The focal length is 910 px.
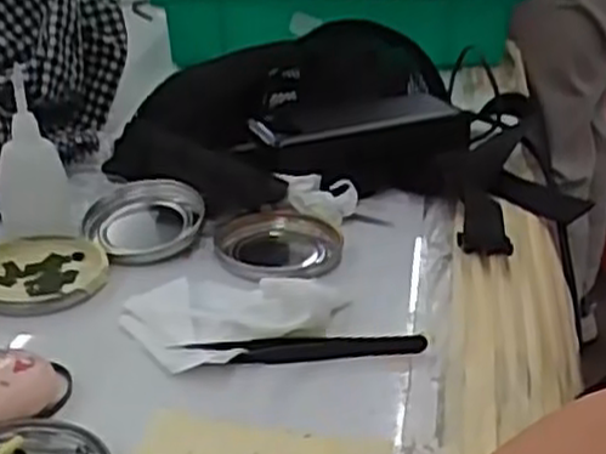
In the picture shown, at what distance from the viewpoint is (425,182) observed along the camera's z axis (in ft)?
2.088

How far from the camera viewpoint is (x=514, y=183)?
63.4 centimetres

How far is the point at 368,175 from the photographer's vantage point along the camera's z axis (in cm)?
63.0

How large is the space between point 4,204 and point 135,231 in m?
0.088

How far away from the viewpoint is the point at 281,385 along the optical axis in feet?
1.470

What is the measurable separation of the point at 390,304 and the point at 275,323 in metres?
0.078

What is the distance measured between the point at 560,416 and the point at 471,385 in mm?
99

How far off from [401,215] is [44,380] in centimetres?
28.3

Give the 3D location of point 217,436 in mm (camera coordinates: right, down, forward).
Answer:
(-37, 91, 392)

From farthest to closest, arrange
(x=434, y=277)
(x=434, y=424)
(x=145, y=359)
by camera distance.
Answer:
(x=434, y=277)
(x=145, y=359)
(x=434, y=424)

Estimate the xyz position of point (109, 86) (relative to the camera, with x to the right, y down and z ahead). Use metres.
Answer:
(-0.162, -0.117, 0.755)

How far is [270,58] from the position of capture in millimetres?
768

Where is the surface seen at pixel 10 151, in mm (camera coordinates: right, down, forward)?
(-184, -48, 564)

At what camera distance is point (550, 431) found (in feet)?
1.091

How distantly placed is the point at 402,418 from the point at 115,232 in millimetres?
268

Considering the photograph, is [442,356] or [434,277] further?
[434,277]

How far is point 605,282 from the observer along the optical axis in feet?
6.520

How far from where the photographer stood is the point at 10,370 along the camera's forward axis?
40.6cm

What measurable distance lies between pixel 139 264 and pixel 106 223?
6.2 centimetres

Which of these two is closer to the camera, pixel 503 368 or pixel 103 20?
pixel 503 368

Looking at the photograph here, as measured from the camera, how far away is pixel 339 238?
0.580 m

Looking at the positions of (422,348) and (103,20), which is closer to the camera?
(422,348)

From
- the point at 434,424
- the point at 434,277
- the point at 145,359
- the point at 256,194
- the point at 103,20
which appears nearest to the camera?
the point at 434,424
